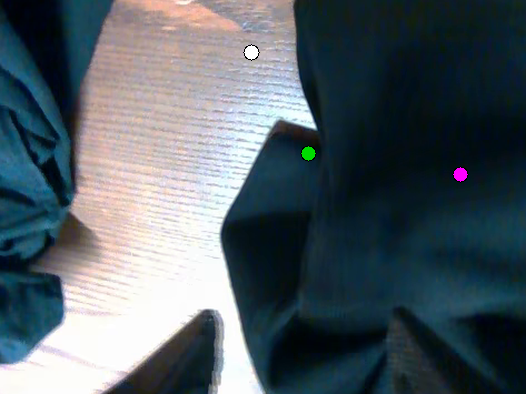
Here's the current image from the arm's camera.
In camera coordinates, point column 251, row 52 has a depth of 15.3 centimetres.
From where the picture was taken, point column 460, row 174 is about 13.4 centimetres away.
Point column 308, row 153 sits 16.5 centimetres from the camera.
